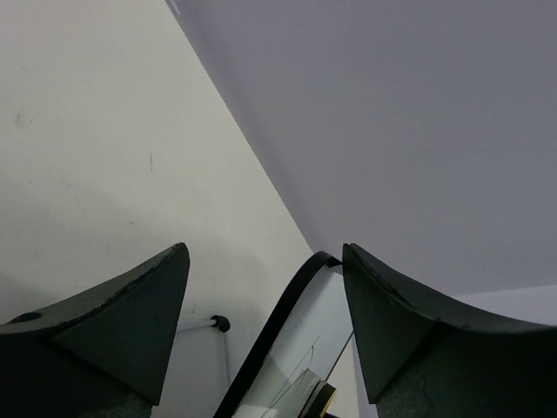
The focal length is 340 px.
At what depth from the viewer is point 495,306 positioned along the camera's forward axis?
0.943 m

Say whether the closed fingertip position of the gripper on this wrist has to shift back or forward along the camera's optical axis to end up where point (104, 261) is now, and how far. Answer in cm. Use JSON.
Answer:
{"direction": "forward", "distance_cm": 7.1}

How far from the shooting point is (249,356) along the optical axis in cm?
11.6

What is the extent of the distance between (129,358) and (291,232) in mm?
553

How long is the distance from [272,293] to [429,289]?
41.6 centimetres

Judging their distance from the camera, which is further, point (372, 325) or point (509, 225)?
point (509, 225)

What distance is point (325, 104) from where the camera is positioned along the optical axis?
0.502 m

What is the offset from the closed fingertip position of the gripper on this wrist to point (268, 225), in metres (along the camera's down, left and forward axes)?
(0.003, 0.008, 0.379)

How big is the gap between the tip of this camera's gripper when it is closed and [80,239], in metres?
0.127

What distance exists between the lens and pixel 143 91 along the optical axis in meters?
0.294

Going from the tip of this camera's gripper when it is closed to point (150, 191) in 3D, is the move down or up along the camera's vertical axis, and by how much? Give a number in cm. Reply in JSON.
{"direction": "up", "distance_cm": 3.5}

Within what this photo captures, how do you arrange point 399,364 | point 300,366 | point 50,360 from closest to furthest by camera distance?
point 50,360
point 399,364
point 300,366

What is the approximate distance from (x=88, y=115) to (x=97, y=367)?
20.4 cm

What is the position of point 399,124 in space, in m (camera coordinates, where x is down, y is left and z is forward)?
(-0.134, -0.186, 0.519)

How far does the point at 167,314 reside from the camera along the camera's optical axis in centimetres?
12.4

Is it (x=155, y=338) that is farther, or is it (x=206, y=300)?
(x=206, y=300)

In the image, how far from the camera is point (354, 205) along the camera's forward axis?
0.683 meters

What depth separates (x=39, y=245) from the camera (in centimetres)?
18.1

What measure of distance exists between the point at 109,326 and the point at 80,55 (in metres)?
0.224

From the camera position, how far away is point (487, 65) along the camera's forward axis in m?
0.433

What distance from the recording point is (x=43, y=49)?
20.8 centimetres

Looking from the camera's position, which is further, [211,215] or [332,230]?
[332,230]

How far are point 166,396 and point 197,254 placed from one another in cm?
12.3

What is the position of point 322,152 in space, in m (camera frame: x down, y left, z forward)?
(-0.101, -0.077, 0.577)

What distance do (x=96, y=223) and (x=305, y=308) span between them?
15.7cm

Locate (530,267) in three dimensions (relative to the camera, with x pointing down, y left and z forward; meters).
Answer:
(0.133, -0.617, 0.822)

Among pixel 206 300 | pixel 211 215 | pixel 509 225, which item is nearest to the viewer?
pixel 206 300
